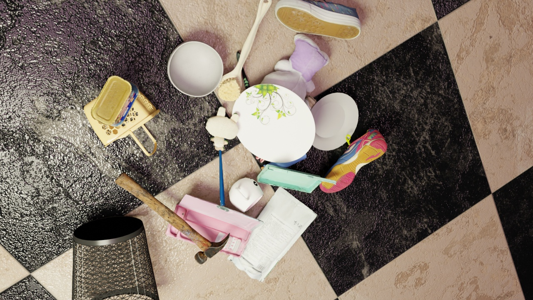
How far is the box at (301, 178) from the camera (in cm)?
106.8
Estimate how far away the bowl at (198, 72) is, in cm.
94.1
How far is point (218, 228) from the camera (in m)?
1.029
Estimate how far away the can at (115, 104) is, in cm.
76.0
